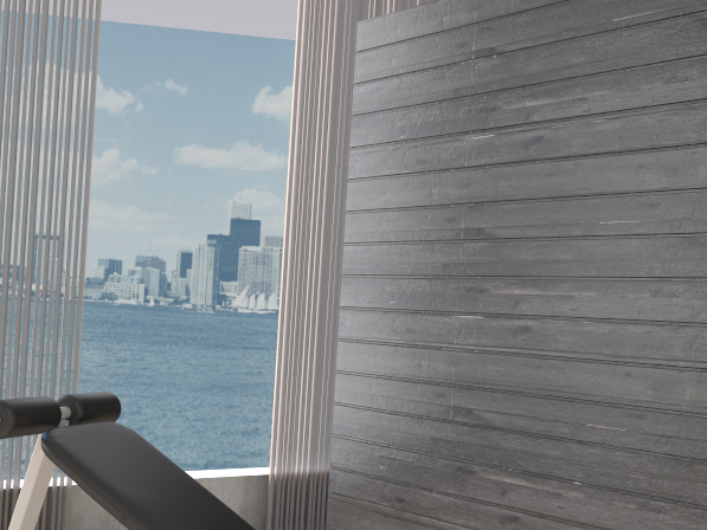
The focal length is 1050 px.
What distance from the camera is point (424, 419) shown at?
374cm

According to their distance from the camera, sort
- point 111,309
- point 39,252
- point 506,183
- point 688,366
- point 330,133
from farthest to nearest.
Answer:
point 111,309
point 330,133
point 39,252
point 506,183
point 688,366

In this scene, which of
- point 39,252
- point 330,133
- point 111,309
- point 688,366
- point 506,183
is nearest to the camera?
point 688,366

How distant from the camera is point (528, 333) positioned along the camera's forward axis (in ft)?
11.2

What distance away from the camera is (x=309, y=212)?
464 cm

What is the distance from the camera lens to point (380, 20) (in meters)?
4.10

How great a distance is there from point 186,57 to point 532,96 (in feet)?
101

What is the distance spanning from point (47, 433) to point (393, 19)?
2387 mm

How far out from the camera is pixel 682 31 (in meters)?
3.08

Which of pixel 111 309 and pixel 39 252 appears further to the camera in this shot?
pixel 111 309

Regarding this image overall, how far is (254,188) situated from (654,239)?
30.7 m

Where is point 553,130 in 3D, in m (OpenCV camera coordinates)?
(0.64, -0.43, 3.41)

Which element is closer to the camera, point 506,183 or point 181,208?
point 506,183

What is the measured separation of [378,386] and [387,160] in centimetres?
86

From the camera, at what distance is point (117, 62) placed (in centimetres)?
3283

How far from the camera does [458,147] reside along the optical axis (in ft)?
12.2

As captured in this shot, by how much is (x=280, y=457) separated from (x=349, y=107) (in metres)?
1.61

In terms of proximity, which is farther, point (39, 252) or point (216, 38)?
point (216, 38)

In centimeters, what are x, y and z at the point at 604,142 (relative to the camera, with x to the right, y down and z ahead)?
(77, -37, 325)

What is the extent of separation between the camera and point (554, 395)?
331cm

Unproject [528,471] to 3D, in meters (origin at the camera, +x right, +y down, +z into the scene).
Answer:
(0.56, 0.66, 3.36)

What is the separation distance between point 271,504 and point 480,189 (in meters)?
1.75

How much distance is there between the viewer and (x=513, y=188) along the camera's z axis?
352 centimetres
